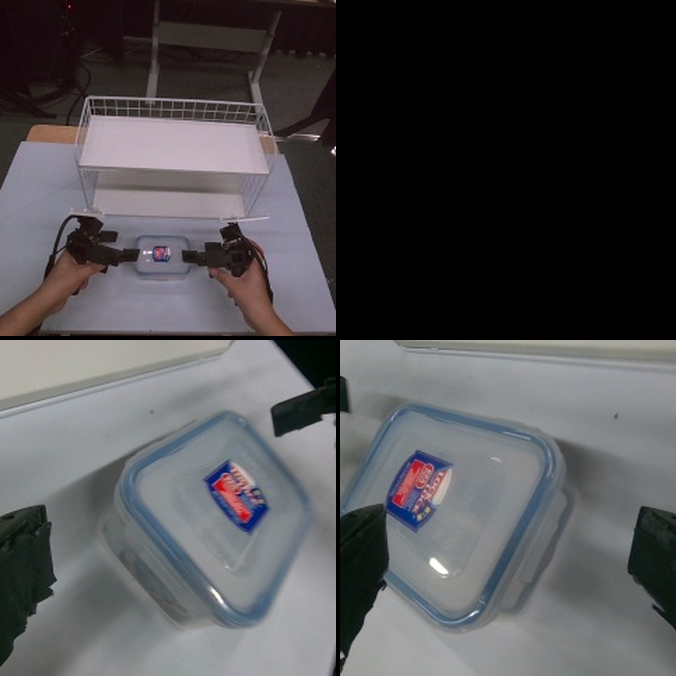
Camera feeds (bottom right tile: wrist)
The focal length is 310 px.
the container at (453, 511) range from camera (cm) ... 14
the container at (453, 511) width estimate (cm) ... 12
